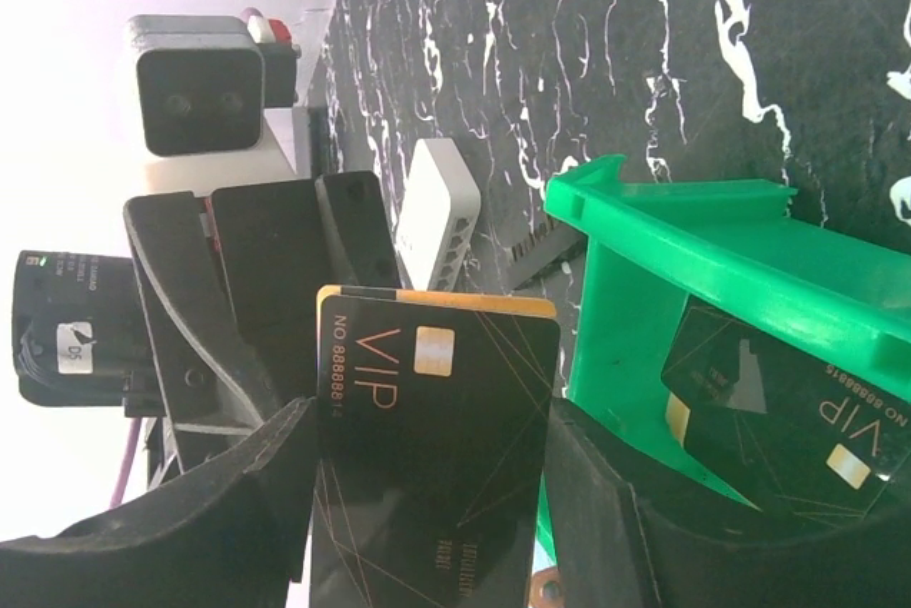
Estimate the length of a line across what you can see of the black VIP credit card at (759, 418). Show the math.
Real span ≈ 8.6 cm
Edges: (662, 370), (887, 481)
Span in pixels = √((887 − 662)² + (481 − 370)²) = 251 px
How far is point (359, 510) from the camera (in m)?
0.149
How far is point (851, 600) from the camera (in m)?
0.043
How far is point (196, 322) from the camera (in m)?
0.184
